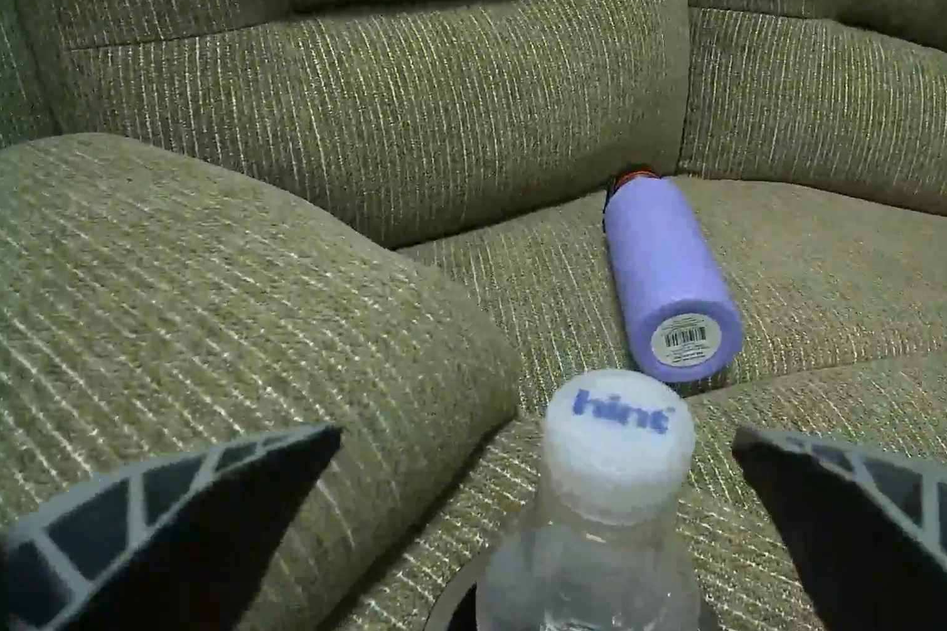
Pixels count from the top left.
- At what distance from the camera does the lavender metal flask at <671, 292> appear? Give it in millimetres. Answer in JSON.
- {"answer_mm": 378}
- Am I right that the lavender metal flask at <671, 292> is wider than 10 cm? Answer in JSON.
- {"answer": false}
